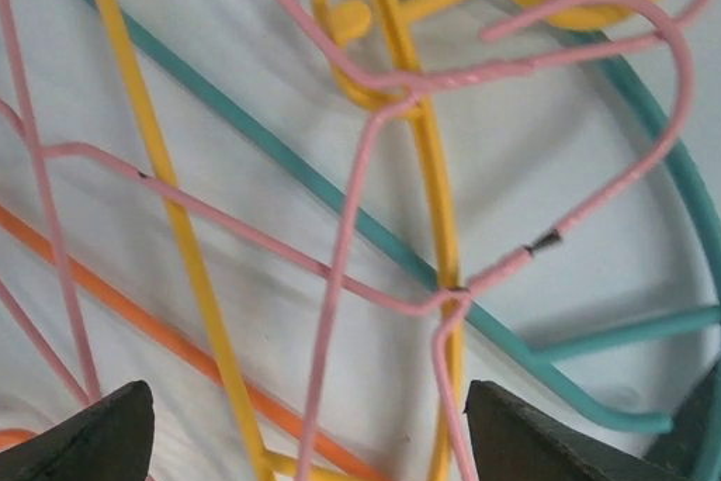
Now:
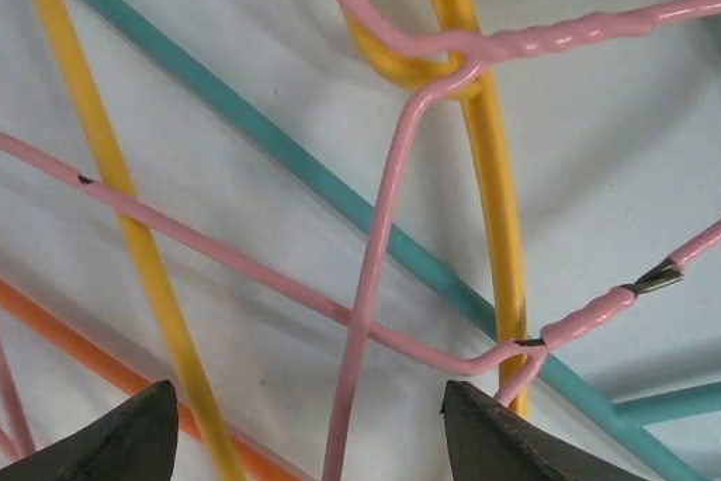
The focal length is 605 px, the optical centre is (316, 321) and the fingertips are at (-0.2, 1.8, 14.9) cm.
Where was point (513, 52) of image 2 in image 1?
[440, 86]
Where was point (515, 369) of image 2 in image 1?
[449, 312]
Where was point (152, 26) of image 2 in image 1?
[197, 72]
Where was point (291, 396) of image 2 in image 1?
[289, 348]
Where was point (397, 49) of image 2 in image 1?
[361, 84]
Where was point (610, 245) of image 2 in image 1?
[522, 225]
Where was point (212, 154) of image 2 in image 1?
[237, 164]
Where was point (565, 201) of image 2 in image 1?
[489, 194]
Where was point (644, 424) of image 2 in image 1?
[552, 361]
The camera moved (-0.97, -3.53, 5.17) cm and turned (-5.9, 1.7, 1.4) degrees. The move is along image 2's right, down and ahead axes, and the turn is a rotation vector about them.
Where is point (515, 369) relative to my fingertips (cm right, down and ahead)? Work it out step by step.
In image 1: (449, 312)
Lens distortion: small
Corrected for the turn = (449, 312) rotated by (5.9, -1.7, -1.4) degrees = (430, 247)
Shift in y = 247 − 369 = -122 px
Pixels from centre = 247 − 321 = -74 px
Depth = (focal length × move down − pixels from centre × move ahead) / shift = (605 × (-3.53) − (-74) × 5.17) / (-122) = (-2135.65 − (-382.58)) / (-122) = -1753.07 / (-122) = 14.4 cm
Right of the camera = (x − centre x) × depth / focal length = (515 − 316) × 14.4 / 605 = 4.7 cm
Down from the camera = (y − centre y) × depth / focal length = (369 − 321) × 14.4 / 605 = 1.1 cm
Offset = (right, down, depth) − fingertips = (4.7, 1.1, 14.4) − (-0.2, 1.8, 14.9) = (4.9, -0.7, -0.5) cm
Would the fingertips close on that exact spot? maybe
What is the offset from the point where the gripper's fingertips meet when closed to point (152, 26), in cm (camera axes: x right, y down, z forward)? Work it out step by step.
In image 1: (197, 72)
Lens distortion: small
Corrected for the turn = (197, 72) rotated by (5.9, -1.7, -1.4) degrees = (165, -3)
Shift in y = -3 − 26 = -29 px
Pixels from centre = -3 − 321 = -324 px
Depth = (focal length × move down − pixels from centre × move ahead) / shift = (605 × (-3.53) − (-324) × 5.17) / (-29) = (-2135.65 − (-1675.08)) / (-29) = -460.57 / (-29) = 15.9 cm
Right of the camera = (x − centre x) × depth / focal length = (152 − 316) × 15.9 / 605 = -4.3 cm
Down from the camera = (y − centre y) × depth / focal length = (26 − 321) × 15.9 / 605 = -7.8 cm
Offset = (right, down, depth) − fingertips = (-4.3, -7.8, 15.9) − (-0.2, 1.8, 14.9) = (-4.1, -9.6, 1.0) cm
Would the fingertips close on that exact spot? no
